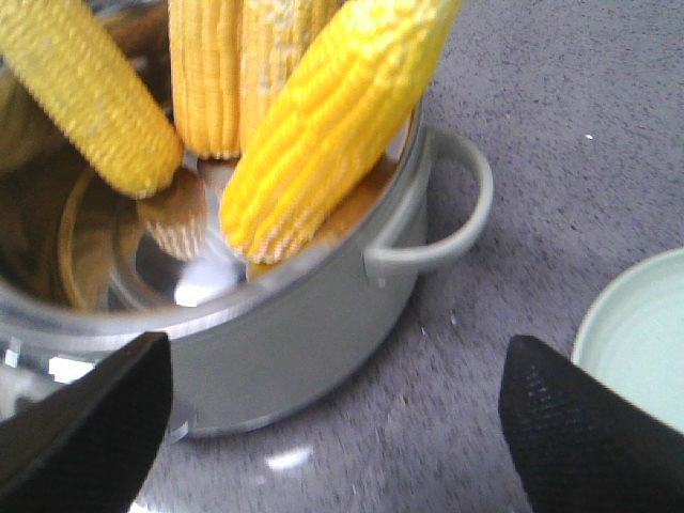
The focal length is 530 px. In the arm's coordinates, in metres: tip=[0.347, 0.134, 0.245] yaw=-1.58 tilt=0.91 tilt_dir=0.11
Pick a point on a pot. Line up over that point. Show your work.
Pot: pixel (264, 337)
Going straight down, the gripper lands at: (388, 475)
Gap right in the image ≈ -0.040 m
Gap up in the image ≈ 0.037 m
Image right, in the arm's axes = (cos(yaw), sin(yaw)) = (cos(-1.58), sin(-1.58)) = (-0.009, -1.000)
Image up, in the arm's axes = (-sin(yaw), cos(yaw)) = (1.000, -0.009)
Move = gap right × image right + gap up × image up = -0.040 × (-0.009, -1.000) + 0.037 × (1.000, -0.009) = (0.037, 0.040) m
New position = tip + move = (0.347, 0.134) + (0.037, 0.040) = (0.384, 0.174) m
Distance to move = √(0.037² + 0.040²) = 0.054 m
Already lined up (within 0.02 m)? 0.054 ≥ 0.02, so no
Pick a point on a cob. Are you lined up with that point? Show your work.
Cob: pixel (361, 75)
Going straight down, the gripper lands at: (388, 475)
Gap right in the image ≈ 0.005 m, after correcting for the viewing angle (in raw pixels, the point is left of the landing spot)
Gap up in the image ≈ 0.096 m
Image right, in the arm's axes = (cos(yaw), sin(yaw)) = (cos(-1.58), sin(-1.58)) = (-0.009, -1.000)
Image up, in the arm's axes = (-sin(yaw), cos(yaw)) = (1.000, -0.009)
Move = gap right × image right + gap up × image up = 0.005 × (-0.009, -1.000) + 0.096 × (1.000, -0.009) = (0.096, -0.006) m
New position = tip + move = (0.347, 0.134) + (0.096, -0.006) = (0.443, 0.128) m
Distance to move = √(0.096² + (-0.006)²) = 0.096 m
Lined up (within 0.02 m)? 0.096 ≥ 0.02, so no
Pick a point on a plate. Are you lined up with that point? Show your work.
Plate: pixel (631, 336)
Going straight down, the gripper lands at: (388, 475)
Gap right in the image ≈ 0.134 m
Gap up in the image ≈ 0.068 m
Image right, in the arm's axes = (cos(yaw), sin(yaw)) = (cos(-1.58), sin(-1.58)) = (-0.009, -1.000)
Image up, in the arm's axes = (-sin(yaw), cos(yaw)) = (1.000, -0.009)
Move = gap right × image right + gap up × image up = 0.134 × (-0.009, -1.000) + 0.068 × (1.000, -0.009) = (0.067, -0.135) m
New position = tip + move = (0.347, 0.134) + (0.067, -0.135) = (0.414, -0.001) m
Distance to move = √(0.067² + (-0.135)²) = 0.151 m
Lined up (within 0.02 m)? 0.151 ≥ 0.02, so no
